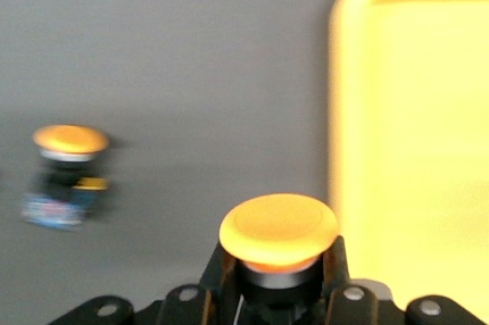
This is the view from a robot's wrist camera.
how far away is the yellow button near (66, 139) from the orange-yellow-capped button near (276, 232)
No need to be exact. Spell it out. Twenty-five centimetres
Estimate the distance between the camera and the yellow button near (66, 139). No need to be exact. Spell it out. Thirty-three centimetres
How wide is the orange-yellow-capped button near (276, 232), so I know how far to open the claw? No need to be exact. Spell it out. Four centimetres
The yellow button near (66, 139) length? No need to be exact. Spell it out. Six centimetres
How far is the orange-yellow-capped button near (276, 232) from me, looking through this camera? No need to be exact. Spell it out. Fourteen centimetres
